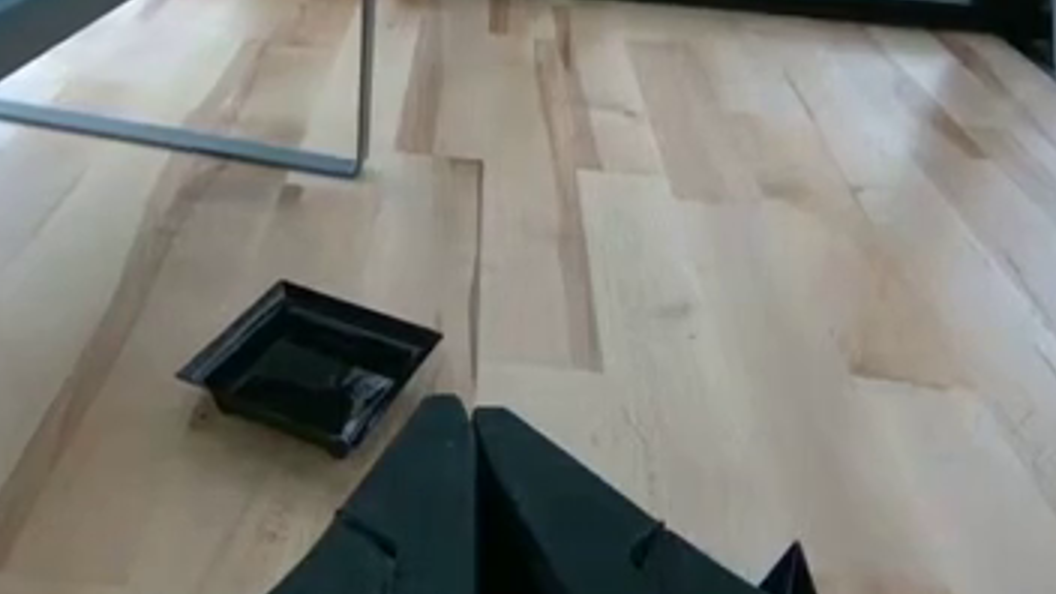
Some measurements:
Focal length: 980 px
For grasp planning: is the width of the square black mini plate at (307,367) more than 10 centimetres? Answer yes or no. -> No.
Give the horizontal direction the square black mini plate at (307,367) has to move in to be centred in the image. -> Right.
